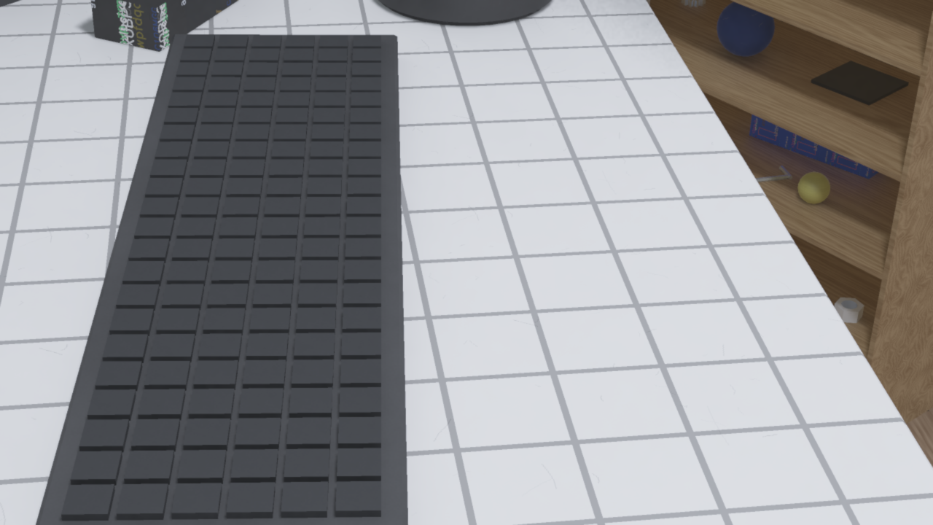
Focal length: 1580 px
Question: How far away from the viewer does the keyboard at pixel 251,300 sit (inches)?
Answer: Depth: 26.4 in.

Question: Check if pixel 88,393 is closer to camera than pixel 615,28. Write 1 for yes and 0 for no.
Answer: 1

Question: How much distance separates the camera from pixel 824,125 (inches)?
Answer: That's 74.1 in.

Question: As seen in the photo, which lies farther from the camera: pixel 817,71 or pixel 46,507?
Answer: It would be pixel 817,71.

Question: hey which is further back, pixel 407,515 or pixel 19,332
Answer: I'd go with pixel 19,332.

